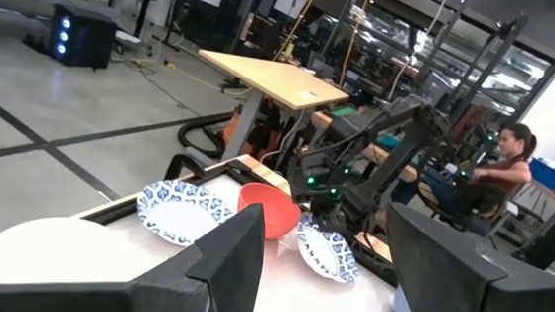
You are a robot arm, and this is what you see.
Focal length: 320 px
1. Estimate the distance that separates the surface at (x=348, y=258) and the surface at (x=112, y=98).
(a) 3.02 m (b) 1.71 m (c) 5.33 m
(a) 3.02 m
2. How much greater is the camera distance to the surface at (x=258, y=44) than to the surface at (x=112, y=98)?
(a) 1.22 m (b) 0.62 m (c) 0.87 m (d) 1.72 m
(a) 1.22 m
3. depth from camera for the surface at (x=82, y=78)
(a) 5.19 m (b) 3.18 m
(b) 3.18 m
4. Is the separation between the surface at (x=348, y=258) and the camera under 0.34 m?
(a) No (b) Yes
(a) No
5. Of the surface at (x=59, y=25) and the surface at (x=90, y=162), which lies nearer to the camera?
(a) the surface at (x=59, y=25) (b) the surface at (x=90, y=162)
(b) the surface at (x=90, y=162)
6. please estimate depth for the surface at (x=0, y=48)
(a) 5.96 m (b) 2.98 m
(b) 2.98 m
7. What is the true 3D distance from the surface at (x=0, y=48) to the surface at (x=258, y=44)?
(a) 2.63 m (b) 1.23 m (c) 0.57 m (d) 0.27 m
(a) 2.63 m
